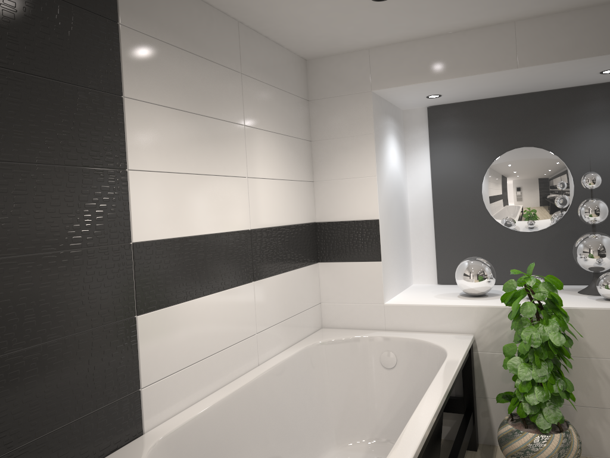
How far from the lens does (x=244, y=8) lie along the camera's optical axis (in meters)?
2.68

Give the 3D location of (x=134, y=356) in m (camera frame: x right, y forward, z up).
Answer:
(-0.64, 2.00, -0.55)

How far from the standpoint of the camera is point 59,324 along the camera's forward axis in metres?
1.70

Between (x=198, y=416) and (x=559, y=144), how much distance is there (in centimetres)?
304

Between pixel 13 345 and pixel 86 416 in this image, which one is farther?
pixel 86 416

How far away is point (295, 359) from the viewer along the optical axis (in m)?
3.03

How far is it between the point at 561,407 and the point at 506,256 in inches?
46.4

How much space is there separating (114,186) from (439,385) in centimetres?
162

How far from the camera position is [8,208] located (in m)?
1.56

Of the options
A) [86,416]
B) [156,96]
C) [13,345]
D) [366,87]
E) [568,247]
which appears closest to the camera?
[13,345]

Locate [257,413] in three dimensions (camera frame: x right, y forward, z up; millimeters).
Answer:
(-232, 2589, -989)

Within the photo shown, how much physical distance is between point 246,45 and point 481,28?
1415 mm

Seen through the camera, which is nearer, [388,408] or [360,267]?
[388,408]

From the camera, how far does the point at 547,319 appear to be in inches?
110

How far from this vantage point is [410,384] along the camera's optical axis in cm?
321

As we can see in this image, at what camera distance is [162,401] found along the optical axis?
2125 millimetres

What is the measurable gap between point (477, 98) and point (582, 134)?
76 cm

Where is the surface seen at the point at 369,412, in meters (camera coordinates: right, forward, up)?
(0.40, 3.29, -1.25)

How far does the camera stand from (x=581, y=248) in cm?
336

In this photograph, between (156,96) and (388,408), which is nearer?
(156,96)

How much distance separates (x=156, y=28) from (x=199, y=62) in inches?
11.8

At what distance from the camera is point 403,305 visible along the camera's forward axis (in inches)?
134

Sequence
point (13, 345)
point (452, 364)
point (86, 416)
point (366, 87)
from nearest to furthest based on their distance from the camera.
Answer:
point (13, 345) → point (86, 416) → point (452, 364) → point (366, 87)
